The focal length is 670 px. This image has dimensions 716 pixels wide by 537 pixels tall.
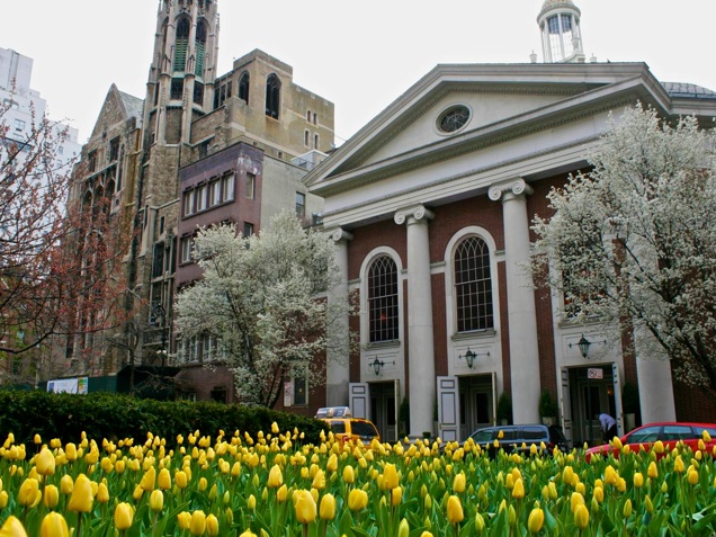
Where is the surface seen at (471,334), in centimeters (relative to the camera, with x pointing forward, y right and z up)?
(3079, 522, -307)

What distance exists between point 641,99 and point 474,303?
36.9ft

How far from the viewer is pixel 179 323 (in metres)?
34.2

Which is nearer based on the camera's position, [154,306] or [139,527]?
[139,527]

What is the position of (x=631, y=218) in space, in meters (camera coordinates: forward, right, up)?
(20.75, 8.47, 1.54)

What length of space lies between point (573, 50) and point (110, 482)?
4980 centimetres

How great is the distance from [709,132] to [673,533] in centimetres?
2682

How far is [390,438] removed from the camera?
34.0 meters

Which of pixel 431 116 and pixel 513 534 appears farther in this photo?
pixel 431 116

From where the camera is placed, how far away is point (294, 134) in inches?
2621

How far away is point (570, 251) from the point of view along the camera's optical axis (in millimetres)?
23339

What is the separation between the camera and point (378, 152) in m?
35.8

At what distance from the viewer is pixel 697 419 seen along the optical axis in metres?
24.6

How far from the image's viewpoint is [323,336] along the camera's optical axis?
113ft

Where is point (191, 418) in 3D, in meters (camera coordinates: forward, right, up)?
(15.20, -3.79, -3.42)

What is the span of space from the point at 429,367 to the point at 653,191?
13702 millimetres

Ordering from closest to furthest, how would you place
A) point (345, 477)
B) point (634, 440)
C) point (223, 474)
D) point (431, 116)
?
1. point (345, 477)
2. point (223, 474)
3. point (634, 440)
4. point (431, 116)

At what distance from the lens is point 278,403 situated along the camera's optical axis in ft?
124

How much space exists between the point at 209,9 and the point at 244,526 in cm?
7777

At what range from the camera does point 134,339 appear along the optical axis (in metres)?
53.2

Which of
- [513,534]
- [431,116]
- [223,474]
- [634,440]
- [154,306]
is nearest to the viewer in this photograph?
[513,534]

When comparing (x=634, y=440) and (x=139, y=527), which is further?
(x=634, y=440)

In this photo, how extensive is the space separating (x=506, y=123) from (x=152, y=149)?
1692 inches
